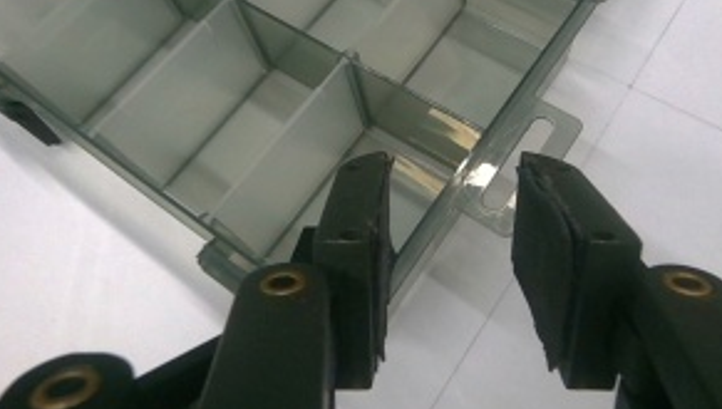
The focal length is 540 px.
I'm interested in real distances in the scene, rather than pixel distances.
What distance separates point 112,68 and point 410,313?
5.83 inches

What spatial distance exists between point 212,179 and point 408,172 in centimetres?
7.1

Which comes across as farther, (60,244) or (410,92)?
(60,244)

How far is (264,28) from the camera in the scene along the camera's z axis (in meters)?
0.18

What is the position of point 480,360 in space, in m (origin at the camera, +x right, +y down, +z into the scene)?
(0.036, 0.047, 0.163)

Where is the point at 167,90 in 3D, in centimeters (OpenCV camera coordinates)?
(-6.1, -3.7, 17.8)

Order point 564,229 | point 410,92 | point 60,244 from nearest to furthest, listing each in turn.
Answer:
point 564,229
point 410,92
point 60,244

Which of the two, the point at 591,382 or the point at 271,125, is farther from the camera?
the point at 271,125

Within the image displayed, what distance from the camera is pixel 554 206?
82 mm

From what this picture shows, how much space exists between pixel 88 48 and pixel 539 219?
182 millimetres

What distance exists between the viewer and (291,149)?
6.40 inches

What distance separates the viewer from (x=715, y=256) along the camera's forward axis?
6.35 inches

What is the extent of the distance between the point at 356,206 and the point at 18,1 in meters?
0.20

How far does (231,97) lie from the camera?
20.6 cm

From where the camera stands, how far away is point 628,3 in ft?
0.65

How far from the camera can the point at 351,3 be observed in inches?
8.62

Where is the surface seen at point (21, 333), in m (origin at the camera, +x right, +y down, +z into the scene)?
(-0.113, 0.043, 0.193)

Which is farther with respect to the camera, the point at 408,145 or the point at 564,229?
the point at 408,145

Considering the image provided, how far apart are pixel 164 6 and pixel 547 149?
16.1 centimetres

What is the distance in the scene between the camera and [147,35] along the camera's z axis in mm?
220

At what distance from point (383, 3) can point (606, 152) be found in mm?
106

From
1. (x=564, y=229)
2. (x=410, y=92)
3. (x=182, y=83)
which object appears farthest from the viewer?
(x=182, y=83)

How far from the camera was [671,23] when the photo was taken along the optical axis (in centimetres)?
19.3
